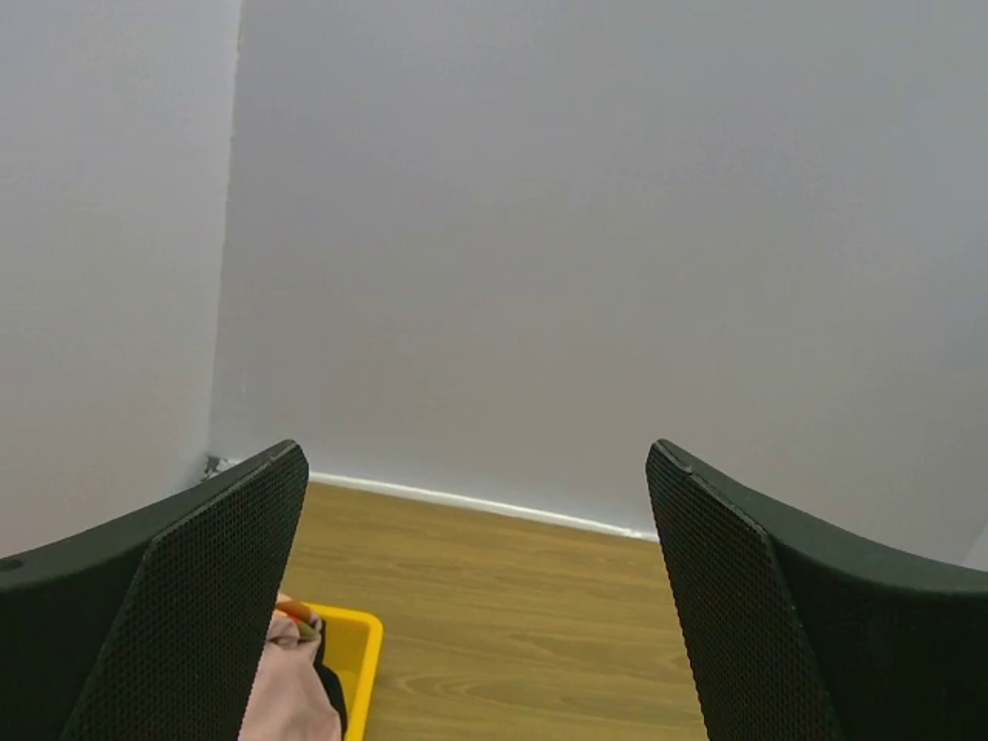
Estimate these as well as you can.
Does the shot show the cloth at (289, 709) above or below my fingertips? below
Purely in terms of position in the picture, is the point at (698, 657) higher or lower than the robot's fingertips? lower
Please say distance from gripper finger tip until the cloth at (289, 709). 13.0 in
